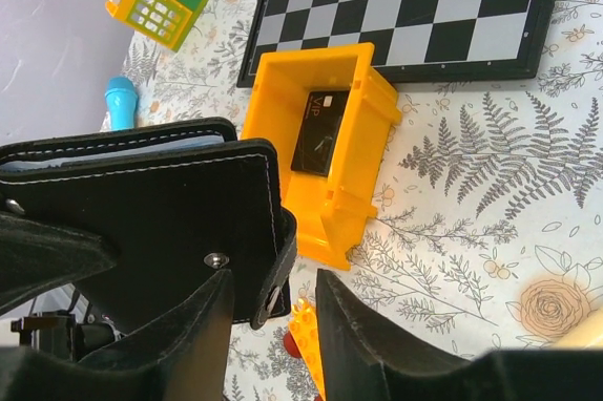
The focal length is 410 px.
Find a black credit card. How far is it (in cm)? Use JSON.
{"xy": [325, 107], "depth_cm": 42.0}
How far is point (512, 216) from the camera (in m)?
0.306
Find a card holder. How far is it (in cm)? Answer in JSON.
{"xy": [183, 196], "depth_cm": 12.2}
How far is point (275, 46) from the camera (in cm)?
46.4
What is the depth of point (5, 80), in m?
0.655
